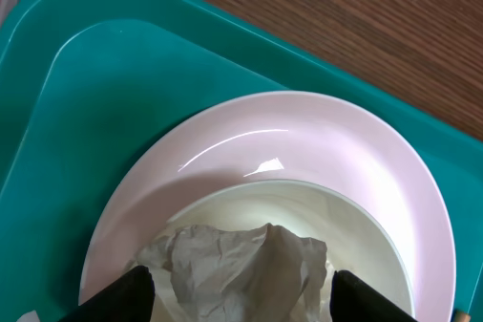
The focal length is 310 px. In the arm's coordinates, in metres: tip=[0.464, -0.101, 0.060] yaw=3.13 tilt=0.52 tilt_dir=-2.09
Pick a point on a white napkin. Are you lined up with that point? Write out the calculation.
White napkin: at (239, 280)
Where the gripper would land: (239, 282)
Gap right in the picture ≈ 0.000 m
Gap up in the picture ≈ 0.002 m
Picture right, in the arm's axes = (cos(yaw), sin(yaw)) = (cos(3.13), sin(3.13)) = (-1.000, 0.012)
Picture up, in the arm's axes = (-sin(yaw), cos(yaw)) = (-0.012, -1.000)
Move = gap right * picture right + gap up * picture up = 0.000 * (-1.000, 0.012) + 0.002 * (-0.012, -1.000) = (0.000, -0.002) m
Target = tip + move = (0.464, -0.101) + (0.000, -0.002) = (0.464, -0.103) m
Distance to move = sqrt(0.000^2 + (-0.002)^2) = 0.002 m
Lined up (within 0.02 m)? 0.002 < 0.02, so yes
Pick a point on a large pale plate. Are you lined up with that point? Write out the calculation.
Large pale plate: at (290, 134)
Where the gripper would land: (239, 282)
Gap right in the picture ≈ 0.036 m
Gap up in the picture ≈ 0.052 m
Picture right, in the arm's axes = (cos(yaw), sin(yaw)) = (cos(3.13), sin(3.13)) = (-1.000, 0.012)
Picture up, in the arm's axes = (-sin(yaw), cos(yaw)) = (-0.012, -1.000)
Move = gap right * picture right + gap up * picture up = 0.036 * (-1.000, 0.012) + 0.052 * (-0.012, -1.000) = (-0.037, -0.052) m
Target = tip + move = (0.464, -0.101) + (-0.037, -0.052) = (0.427, -0.153) m
Distance to move = sqrt((-0.037)^2 + (-0.052)^2) = 0.064 m
Lined up (within 0.02 m)? 0.064 >= 0.02, so no
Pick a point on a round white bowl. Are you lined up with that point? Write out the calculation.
Round white bowl: at (296, 204)
Where the gripper would land: (239, 282)
Gap right in the picture ≈ 0.041 m
Gap up in the picture ≈ 0.018 m
Picture right, in the arm's axes = (cos(yaw), sin(yaw)) = (cos(3.13), sin(3.13)) = (-1.000, 0.012)
Picture up, in the arm's axes = (-sin(yaw), cos(yaw)) = (-0.012, -1.000)
Move = gap right * picture right + gap up * picture up = 0.041 * (-1.000, 0.012) + 0.018 * (-0.012, -1.000) = (-0.041, -0.018) m
Target = tip + move = (0.464, -0.101) + (-0.041, -0.018) = (0.423, -0.119) m
Distance to move = sqrt((-0.041)^2 + (-0.018)^2) = 0.045 m
Lined up (within 0.02 m)? 0.045 >= 0.02, so no
